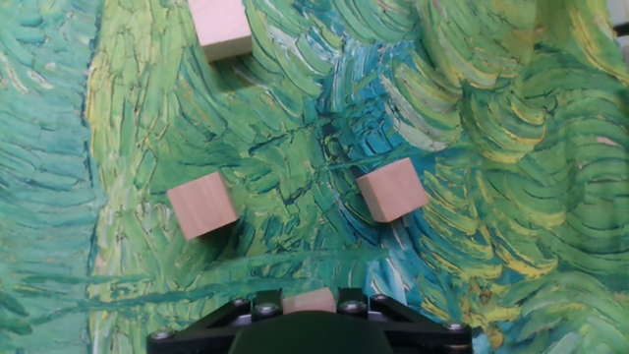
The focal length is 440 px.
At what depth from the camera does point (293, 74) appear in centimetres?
29.0

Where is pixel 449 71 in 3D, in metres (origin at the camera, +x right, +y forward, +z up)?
(0.090, 0.302, 0.069)

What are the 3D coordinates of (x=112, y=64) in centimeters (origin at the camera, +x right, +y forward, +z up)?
(-12.7, 27.6, 6.7)

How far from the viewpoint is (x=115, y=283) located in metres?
0.267

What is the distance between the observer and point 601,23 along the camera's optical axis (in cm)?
31.6

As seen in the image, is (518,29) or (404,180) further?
(518,29)

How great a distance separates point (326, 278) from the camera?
0.283 metres

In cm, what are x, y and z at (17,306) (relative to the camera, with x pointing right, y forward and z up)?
(-17.6, 26.0, -7.8)

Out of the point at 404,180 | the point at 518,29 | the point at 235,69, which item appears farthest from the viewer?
the point at 518,29

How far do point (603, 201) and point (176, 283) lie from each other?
0.946 ft

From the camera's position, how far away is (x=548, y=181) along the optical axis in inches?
11.99

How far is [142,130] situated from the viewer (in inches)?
10.86

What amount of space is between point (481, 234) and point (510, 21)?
149 millimetres

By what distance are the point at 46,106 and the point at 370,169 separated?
0.666 ft

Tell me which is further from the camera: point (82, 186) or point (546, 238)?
point (546, 238)

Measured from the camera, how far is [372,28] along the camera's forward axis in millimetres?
297

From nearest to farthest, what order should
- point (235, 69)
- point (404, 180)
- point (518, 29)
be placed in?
point (404, 180) → point (235, 69) → point (518, 29)

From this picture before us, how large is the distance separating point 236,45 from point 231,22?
15 mm

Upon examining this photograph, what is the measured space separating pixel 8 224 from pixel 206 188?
12.2cm

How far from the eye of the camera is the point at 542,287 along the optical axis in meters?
0.299

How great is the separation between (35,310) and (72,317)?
0.83 inches

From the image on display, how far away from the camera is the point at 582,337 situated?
298 millimetres

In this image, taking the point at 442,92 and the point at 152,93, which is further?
the point at 442,92
